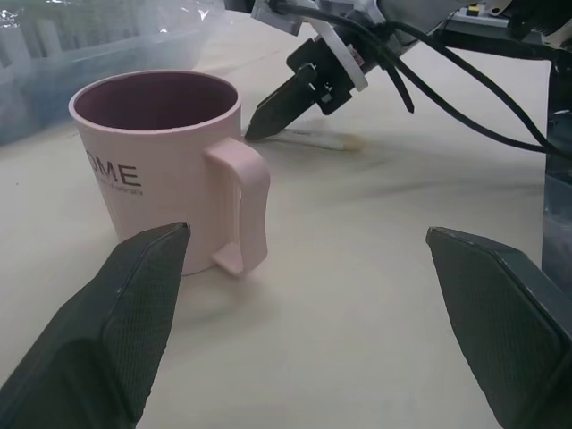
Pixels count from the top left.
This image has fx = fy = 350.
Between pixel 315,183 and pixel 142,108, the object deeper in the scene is pixel 315,183.
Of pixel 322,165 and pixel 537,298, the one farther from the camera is pixel 322,165.
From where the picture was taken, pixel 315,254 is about 8.2 inches away.
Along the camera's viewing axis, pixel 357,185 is 10.5 inches out.
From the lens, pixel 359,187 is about 10.4 inches away.
